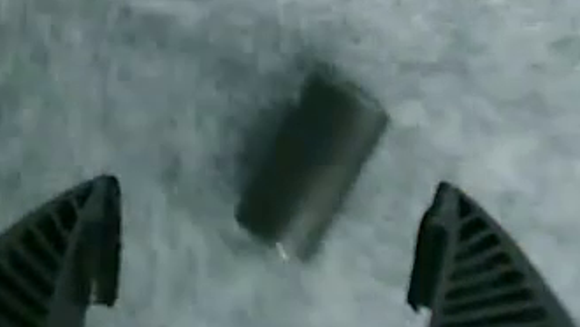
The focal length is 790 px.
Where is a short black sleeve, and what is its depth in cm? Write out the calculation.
Location: (308, 159)
Opposite edges: (269, 242), (355, 86)
Size in pixels = sqrt((355 - 269)**2 + (242 - 86)**2) = 178 px
Physical size ~ 3.4 cm
Depth = focal length * physical size / size in pixels = 790 * 3.4 / 178 = 15.1 cm
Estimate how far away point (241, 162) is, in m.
0.168
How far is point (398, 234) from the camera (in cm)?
15.7
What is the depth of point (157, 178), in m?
0.172
